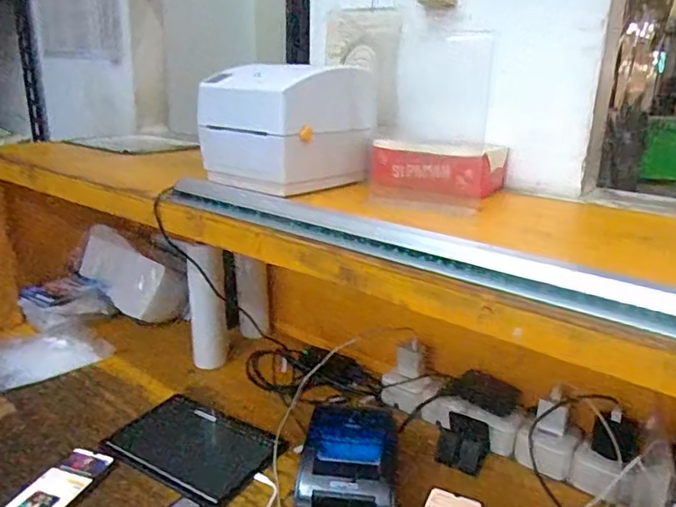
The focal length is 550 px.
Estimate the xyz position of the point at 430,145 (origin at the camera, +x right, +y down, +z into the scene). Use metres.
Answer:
(0.132, -0.155, 0.789)

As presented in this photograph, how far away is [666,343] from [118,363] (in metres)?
0.978

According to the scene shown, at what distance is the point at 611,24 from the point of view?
0.722m

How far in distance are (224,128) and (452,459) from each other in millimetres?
586

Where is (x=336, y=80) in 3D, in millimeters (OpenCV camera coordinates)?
(-2, -232, 738)

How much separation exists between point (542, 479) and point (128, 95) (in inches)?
48.67

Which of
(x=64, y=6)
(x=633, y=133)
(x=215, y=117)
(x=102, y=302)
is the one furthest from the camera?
(x=633, y=133)

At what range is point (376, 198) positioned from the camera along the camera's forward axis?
0.746 m

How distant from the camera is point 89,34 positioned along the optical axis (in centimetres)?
141.6

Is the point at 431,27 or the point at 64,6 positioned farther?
the point at 64,6

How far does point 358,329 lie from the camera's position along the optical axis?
104.2cm

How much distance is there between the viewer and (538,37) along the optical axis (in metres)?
0.778

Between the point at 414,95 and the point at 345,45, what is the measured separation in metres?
0.155

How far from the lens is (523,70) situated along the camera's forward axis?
80.3 centimetres

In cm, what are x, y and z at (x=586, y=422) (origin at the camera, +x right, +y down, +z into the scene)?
(35.5, 24.2, 78.9)

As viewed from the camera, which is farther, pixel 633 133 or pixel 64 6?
pixel 633 133

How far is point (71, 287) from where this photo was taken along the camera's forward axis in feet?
4.073

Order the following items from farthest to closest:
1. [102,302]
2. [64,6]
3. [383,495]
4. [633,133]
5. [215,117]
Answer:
[633,133] > [64,6] > [102,302] > [215,117] > [383,495]

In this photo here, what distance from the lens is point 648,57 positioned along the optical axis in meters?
2.445

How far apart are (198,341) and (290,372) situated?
19.4cm

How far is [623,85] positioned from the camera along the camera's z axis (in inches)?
89.90

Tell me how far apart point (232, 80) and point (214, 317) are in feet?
1.584

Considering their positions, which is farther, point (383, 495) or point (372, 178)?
point (372, 178)
